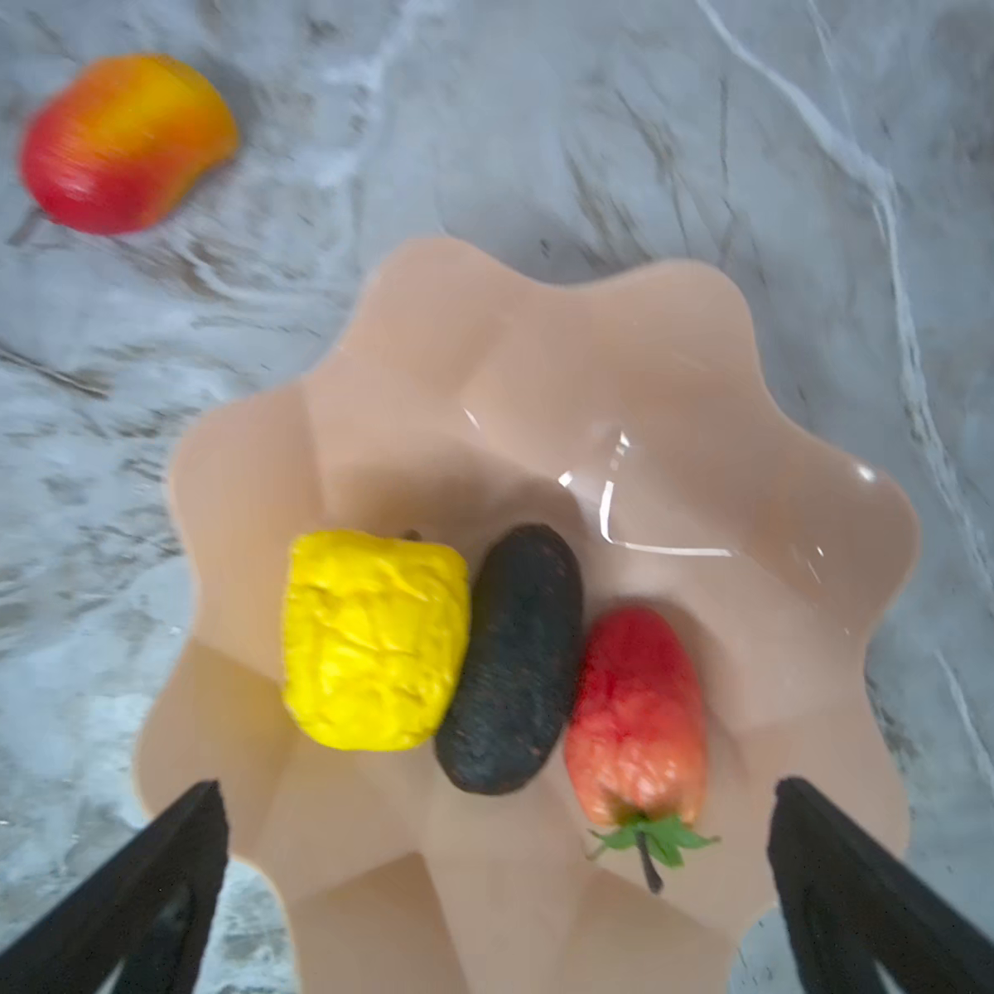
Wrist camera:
Operator: Along the camera axes (x right, y down, z forward), how far is the avocado from the camera in each direction? Give signed values in m.
Robot: [0.003, 0.068, 0.186]
